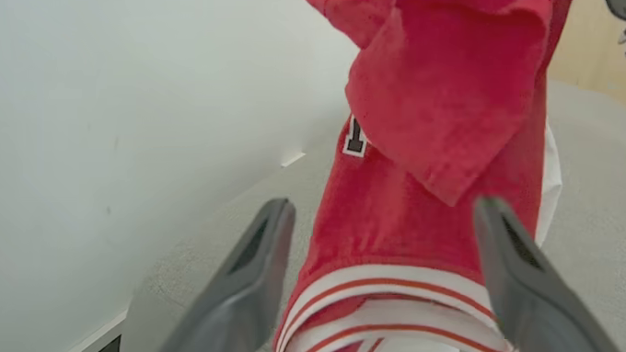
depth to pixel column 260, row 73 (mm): 903
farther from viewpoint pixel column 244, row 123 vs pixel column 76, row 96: pixel column 244, row 123
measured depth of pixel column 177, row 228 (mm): 824
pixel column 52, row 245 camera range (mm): 629
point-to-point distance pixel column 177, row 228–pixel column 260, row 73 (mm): 333
